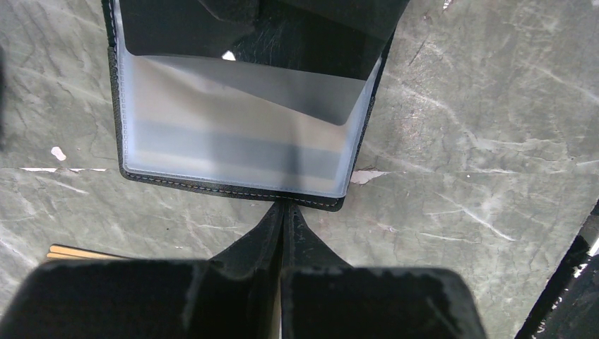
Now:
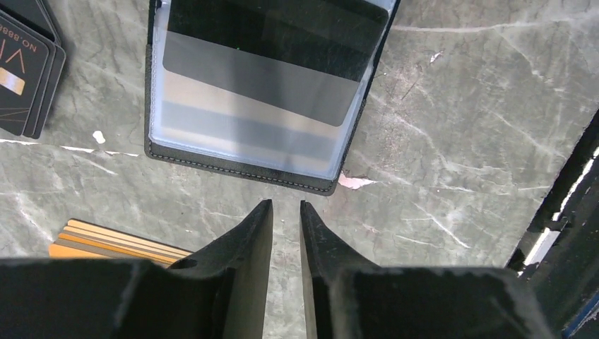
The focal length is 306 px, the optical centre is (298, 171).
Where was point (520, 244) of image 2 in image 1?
[583, 231]
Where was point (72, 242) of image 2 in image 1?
hidden
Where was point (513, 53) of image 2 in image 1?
out of view
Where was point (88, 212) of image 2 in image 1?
[68, 236]
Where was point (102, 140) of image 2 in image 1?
[63, 157]
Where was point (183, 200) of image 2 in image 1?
[165, 215]
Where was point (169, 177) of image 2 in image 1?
[144, 191]
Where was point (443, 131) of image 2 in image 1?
[469, 99]
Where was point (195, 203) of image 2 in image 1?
[179, 217]
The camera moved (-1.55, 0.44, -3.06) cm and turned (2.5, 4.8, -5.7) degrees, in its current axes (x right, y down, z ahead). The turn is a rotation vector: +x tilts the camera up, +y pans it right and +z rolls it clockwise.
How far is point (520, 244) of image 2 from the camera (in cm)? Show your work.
Same point in image 1: (583, 231)
Lens distortion: small
Corrected for the turn = (583, 231) rotated by (-2.5, -4.8, 5.7) degrees = (534, 266)
Parallax in y = 266 - 244 = 22 px
Pixels from centre = 266 - 171 = 95 px
Depth = (focal length · move down - pixels from centre · move ahead) / parallax = (306 · 0.44 - 95 · (-3.06)) / 22 = (134.64 - (-290.7)) / 22 = 425.34 / 22 = 19.3 cm
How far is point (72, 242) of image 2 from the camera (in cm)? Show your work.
Same point in image 1: hidden, so can't triangulate
Depth by eye ≈ 18.9 cm
